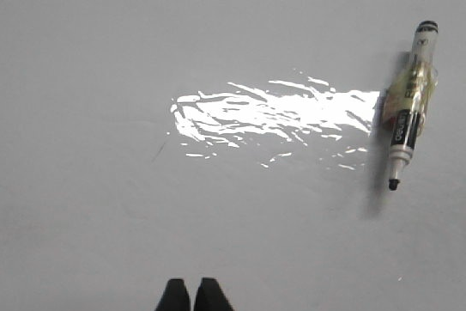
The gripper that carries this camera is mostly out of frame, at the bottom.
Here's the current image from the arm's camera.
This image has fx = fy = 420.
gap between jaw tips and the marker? Estimated at 23.7 centimeters.
